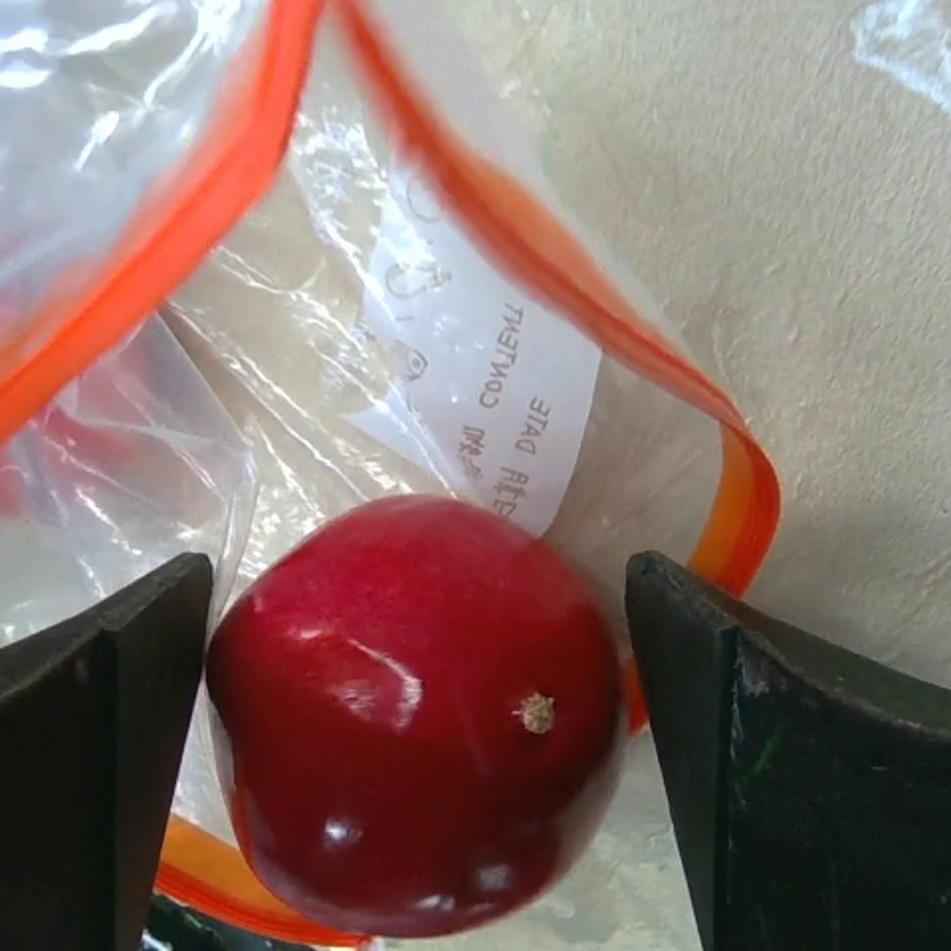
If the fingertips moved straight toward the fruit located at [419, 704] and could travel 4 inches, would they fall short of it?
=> no
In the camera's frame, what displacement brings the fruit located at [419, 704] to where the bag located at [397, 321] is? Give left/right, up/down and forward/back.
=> left by 0.2 inches, then up by 2.6 inches, then forward by 2.7 inches
